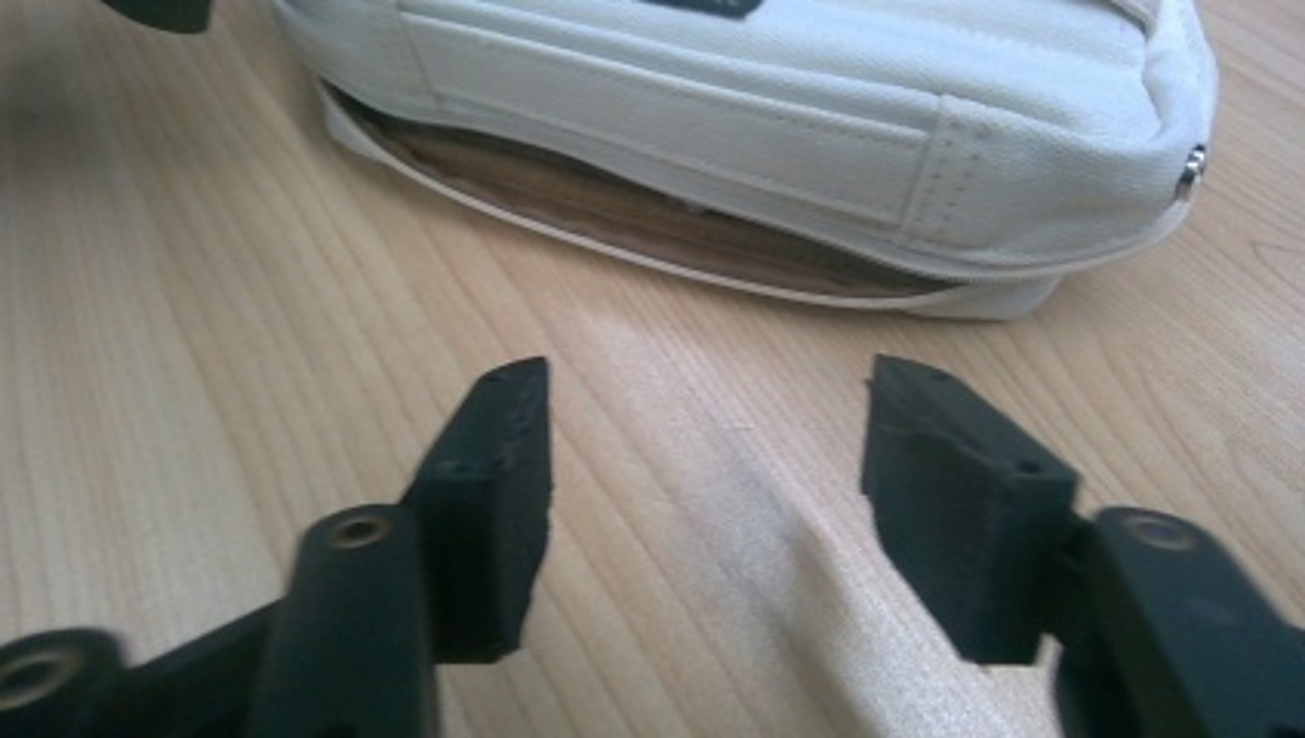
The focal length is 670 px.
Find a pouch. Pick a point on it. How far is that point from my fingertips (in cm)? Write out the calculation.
Where the fingertips would meet: pixel (703, 420), depth ≈ 11.2 cm
Pouch: pixel (798, 93), depth ≈ 12.3 cm
Forward = object depth - fingertip depth = 12.3 - 11.2 = 1.1 cm
Right of the fingertips ≈ 1.8 cm
Down from the fingertips ≈ -5.9 cm
Distance = sqrt(forward^2 + right^2 + down^2) = sqrt(1.1^2 + 1.8^2 + (-5.9)^2) = 6.3 cm
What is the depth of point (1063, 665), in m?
0.071
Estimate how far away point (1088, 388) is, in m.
0.145
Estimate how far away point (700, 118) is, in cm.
13.3
